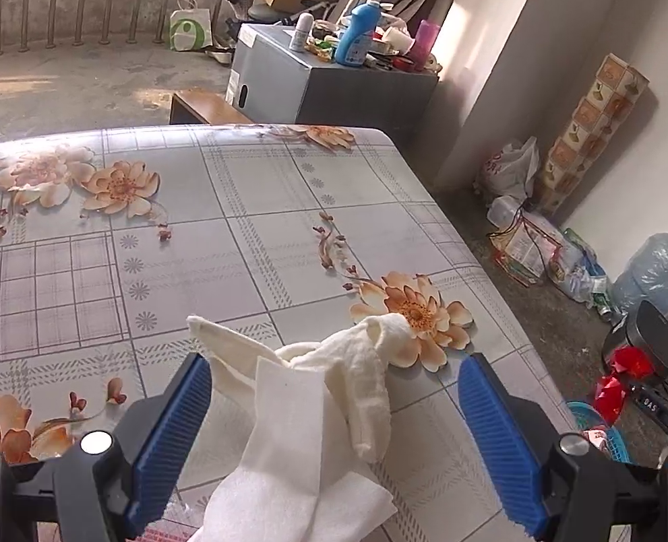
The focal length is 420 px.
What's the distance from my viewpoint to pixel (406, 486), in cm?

22.5 centimeters.

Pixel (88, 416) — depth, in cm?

19.1 centimeters.

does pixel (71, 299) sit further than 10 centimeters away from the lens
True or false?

True.

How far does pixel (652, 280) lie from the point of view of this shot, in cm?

113.8 centimeters.

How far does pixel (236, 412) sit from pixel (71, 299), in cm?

13.2 centimeters.

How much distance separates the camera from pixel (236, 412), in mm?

226 millimeters.

